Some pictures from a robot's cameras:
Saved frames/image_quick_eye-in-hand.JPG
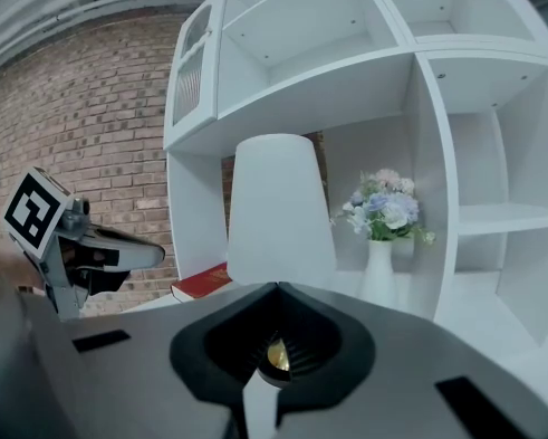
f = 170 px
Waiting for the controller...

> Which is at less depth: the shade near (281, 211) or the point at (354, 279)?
the shade near (281, 211)
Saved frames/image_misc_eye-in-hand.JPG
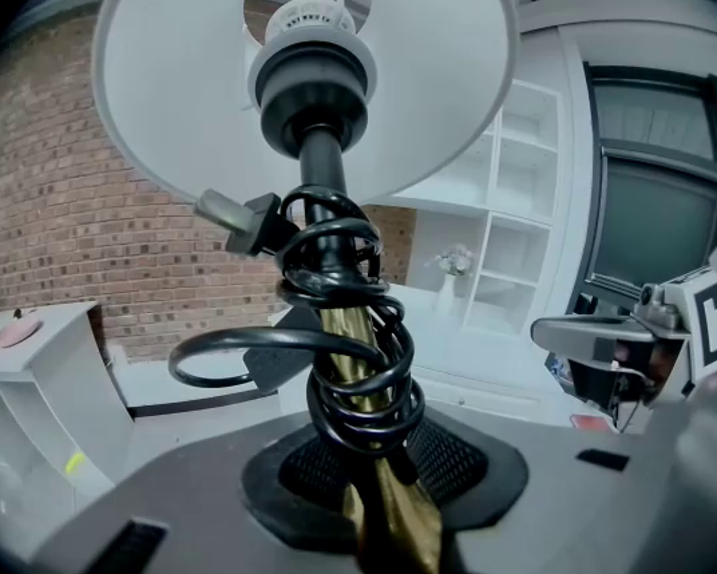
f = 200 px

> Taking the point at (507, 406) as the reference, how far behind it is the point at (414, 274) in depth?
1.151 meters
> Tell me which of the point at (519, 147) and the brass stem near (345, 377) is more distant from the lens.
the point at (519, 147)
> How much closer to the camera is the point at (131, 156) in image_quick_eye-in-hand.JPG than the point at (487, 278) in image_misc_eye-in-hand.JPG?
0.358 meters
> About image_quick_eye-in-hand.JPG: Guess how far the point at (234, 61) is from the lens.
0.367 meters
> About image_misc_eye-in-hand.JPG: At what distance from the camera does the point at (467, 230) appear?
1.199 meters
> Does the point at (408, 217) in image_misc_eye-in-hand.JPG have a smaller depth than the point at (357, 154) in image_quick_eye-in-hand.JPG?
no
